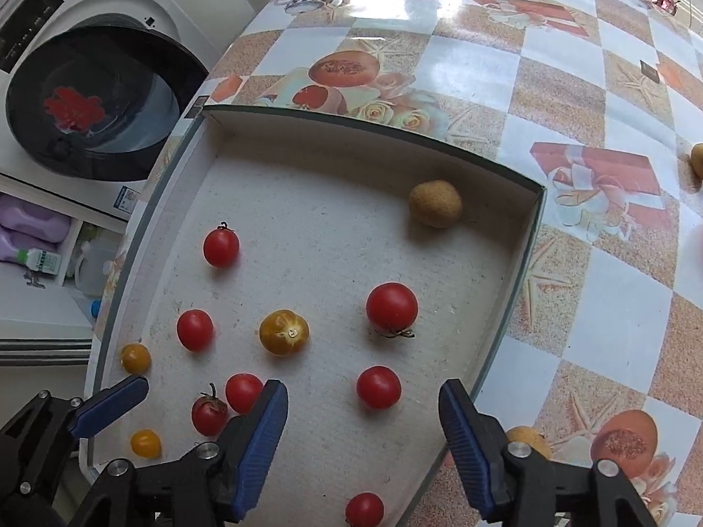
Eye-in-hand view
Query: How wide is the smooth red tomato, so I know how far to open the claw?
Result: 0.020 metres
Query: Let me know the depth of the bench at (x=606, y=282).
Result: 0.136 metres
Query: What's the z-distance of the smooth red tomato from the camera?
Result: 0.140 metres
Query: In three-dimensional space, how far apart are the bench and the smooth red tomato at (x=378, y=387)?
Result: 0.132 metres
